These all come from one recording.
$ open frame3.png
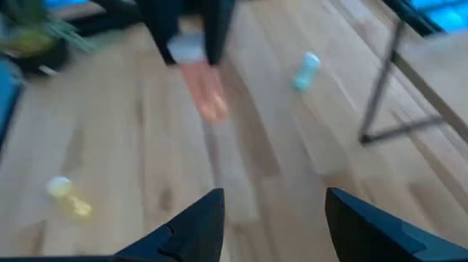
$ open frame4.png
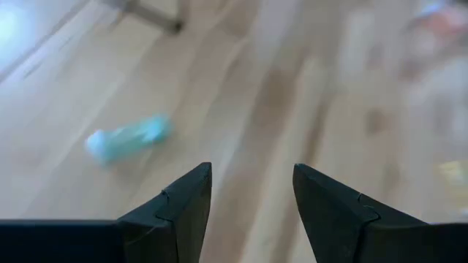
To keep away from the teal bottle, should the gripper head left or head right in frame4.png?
Right.
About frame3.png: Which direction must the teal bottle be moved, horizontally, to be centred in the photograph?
Left.
